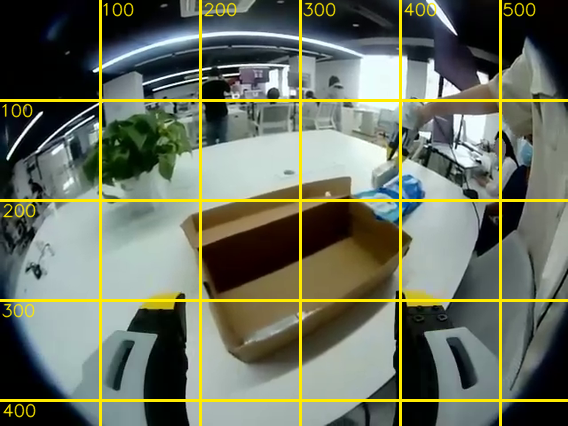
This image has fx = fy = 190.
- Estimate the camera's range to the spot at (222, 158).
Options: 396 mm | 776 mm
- 776 mm
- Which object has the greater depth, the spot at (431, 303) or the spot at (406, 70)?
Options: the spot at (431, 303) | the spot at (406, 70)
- the spot at (406, 70)
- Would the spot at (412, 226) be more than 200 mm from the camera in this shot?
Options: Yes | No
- Yes
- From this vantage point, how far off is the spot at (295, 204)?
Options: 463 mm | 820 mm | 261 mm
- 463 mm
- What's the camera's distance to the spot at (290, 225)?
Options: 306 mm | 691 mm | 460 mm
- 306 mm
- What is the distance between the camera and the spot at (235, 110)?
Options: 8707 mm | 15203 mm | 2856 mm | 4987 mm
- 2856 mm
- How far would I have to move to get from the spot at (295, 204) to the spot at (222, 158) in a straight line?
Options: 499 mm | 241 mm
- 499 mm
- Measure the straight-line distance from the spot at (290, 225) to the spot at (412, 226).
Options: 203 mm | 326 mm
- 326 mm
